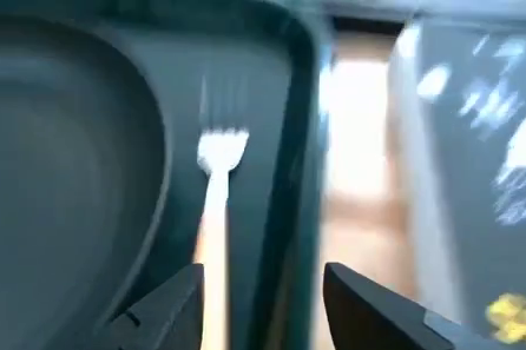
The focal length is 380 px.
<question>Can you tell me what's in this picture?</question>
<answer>A gripper's dark fingertips reach in over a dark green tray holding a fork and a dark round plate-like item, with a grey surface with pale patches off to the right.</answer>
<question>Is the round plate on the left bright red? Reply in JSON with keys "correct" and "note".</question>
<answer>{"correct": false, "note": "The round plate-like item on the left is dark, not bright red."}</answer>
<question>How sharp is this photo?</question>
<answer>It is quite blurry, with soft edges throughout.</answer>
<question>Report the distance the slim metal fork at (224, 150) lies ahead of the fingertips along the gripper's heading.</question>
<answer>9.4 cm.</answer>
